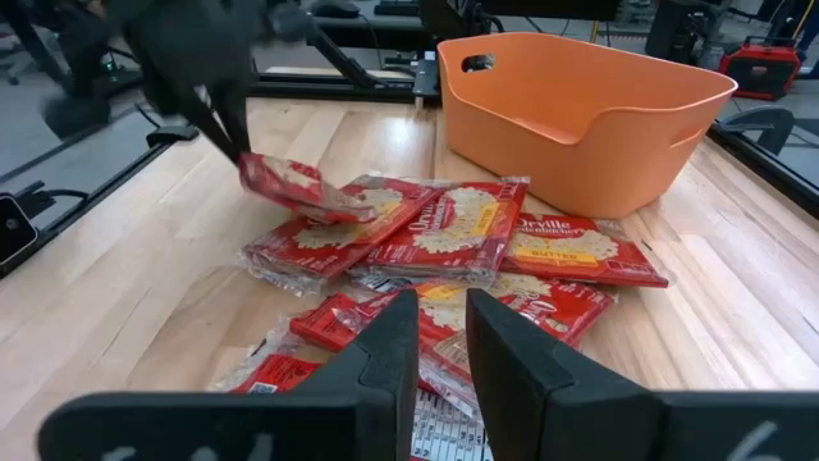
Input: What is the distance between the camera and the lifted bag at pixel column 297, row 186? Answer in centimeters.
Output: 31.0 cm
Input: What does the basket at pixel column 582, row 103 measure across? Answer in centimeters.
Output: 26.0 cm
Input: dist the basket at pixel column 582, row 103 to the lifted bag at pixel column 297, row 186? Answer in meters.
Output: 0.399 m
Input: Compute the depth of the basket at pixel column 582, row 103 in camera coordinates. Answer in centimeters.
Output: 52.8 cm
